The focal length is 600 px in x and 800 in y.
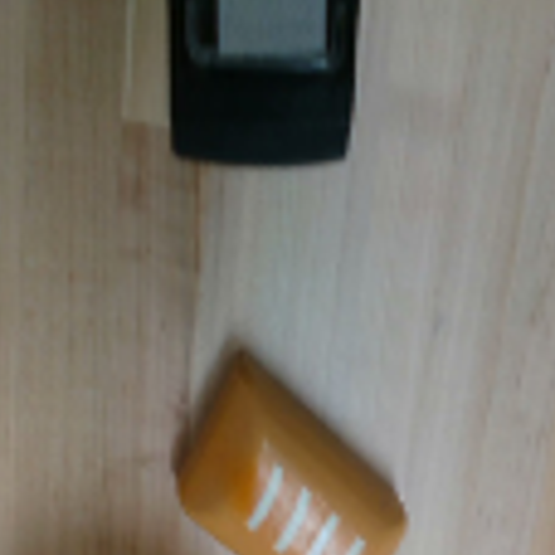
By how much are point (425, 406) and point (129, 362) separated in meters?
0.13

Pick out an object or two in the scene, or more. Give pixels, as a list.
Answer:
- grey panel (270, 51)

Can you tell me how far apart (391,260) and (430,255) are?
0.02 metres

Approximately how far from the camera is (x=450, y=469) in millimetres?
267

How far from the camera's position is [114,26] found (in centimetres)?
22.1

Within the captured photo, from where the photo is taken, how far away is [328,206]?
240 millimetres

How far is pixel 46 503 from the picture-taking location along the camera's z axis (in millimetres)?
251

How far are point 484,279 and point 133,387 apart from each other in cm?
14.9

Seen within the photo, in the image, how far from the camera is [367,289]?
0.813 ft

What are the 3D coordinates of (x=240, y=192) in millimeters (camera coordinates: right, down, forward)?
(-14, -25, 236)

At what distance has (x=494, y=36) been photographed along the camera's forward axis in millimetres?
234

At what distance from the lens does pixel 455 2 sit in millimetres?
230

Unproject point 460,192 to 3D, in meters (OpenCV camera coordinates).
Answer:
(0.074, -0.026, 0.244)

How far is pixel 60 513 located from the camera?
0.25 meters

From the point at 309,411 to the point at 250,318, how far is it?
3.9 cm
